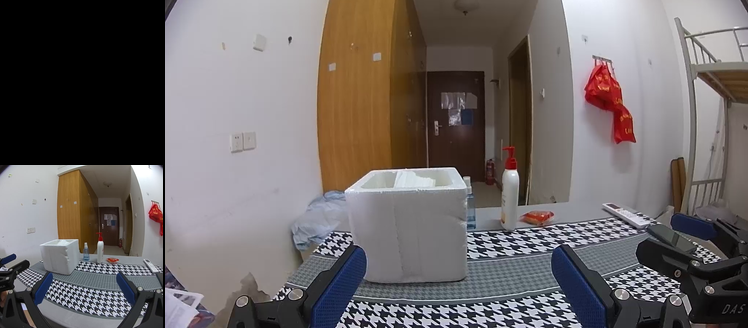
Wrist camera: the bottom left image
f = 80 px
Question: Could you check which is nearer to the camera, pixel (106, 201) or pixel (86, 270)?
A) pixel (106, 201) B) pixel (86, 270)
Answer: B

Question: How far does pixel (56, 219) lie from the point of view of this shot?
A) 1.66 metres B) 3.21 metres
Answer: A

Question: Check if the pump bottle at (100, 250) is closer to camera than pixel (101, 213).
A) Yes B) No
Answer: A

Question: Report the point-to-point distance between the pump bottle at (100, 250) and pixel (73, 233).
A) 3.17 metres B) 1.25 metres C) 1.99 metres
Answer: B

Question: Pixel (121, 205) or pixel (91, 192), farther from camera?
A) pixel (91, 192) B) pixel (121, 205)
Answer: B

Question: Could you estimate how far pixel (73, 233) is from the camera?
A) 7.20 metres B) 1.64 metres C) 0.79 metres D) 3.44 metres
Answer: B

